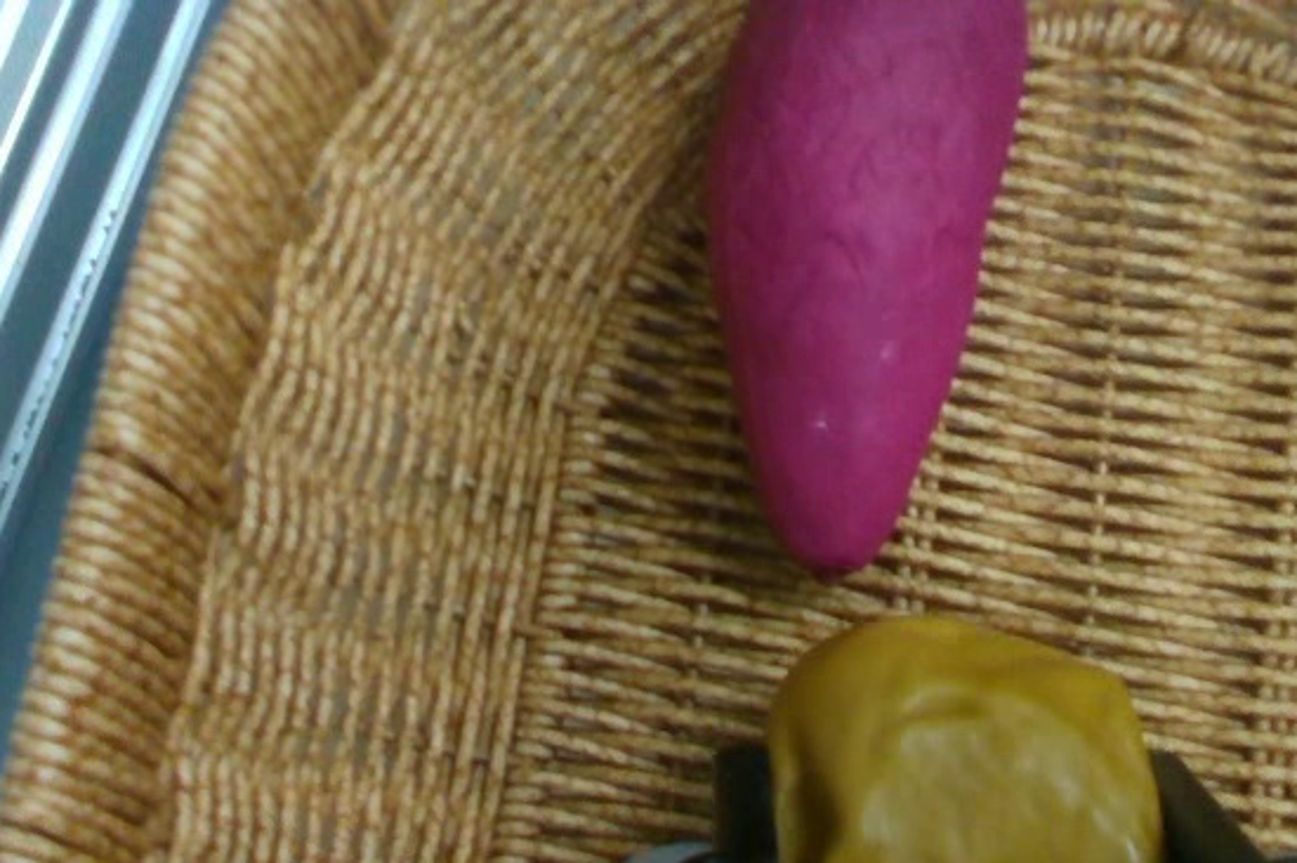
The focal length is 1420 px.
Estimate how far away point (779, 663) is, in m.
0.23
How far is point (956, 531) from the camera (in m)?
0.24
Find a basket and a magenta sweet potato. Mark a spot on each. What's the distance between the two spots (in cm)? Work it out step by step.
Basket: pixel (310, 590), depth ≈ 21.1 cm
Magenta sweet potato: pixel (864, 262), depth ≈ 20.5 cm
Offset in the image plane ≈ 9.4 cm
Depth offset = 21.1 - 20.5 = 0.6 cm
Straight-line distance = √(offset in the image plane² + depth offset²) = √(9.4² + 0.6²) = 9.4 cm
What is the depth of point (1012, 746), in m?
0.16
